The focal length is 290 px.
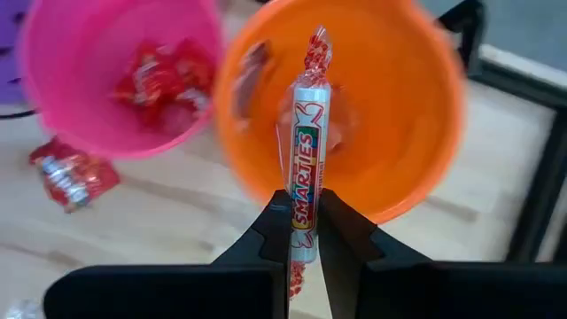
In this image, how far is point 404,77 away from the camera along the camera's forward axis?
228 mm

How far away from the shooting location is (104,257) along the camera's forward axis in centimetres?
32.3

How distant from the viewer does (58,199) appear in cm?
31.5

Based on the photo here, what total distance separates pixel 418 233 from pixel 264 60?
0.26m

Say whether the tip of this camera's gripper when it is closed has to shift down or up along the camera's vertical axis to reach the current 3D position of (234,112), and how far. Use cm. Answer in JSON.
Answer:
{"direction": "up", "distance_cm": 5.1}

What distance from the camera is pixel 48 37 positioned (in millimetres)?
218

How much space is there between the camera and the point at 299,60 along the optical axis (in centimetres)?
26.7

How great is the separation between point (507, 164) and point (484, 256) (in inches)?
4.32

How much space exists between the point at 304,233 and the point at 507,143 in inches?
13.40

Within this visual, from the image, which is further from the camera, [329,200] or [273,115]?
[273,115]

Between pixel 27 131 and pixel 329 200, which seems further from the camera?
pixel 27 131

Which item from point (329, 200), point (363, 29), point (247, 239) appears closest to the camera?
point (247, 239)

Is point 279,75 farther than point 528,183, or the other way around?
point 528,183

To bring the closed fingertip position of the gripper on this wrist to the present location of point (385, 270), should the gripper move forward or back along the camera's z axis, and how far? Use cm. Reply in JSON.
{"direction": "back", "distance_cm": 5.3}

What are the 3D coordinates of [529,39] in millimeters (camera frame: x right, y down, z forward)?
(276, -133, 321)

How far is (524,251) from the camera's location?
0.32 m

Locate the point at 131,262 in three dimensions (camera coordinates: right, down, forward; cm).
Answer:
(-17.0, 11.8, 32.4)

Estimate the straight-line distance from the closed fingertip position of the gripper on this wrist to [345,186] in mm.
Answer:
157

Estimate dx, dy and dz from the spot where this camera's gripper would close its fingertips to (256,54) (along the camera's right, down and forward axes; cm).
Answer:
(-3.0, -9.4, 10.3)

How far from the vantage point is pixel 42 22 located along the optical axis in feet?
0.69

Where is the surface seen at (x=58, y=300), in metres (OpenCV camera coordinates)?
(-0.027, 0.017, 0.034)

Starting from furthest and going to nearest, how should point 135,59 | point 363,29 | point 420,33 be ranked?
point 135,59, point 363,29, point 420,33

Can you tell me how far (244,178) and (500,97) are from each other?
317 mm

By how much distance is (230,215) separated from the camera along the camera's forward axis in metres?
0.33

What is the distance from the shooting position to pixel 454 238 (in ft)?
1.09

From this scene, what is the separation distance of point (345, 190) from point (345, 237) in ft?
0.61

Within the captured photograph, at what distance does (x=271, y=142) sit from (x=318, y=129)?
207 mm
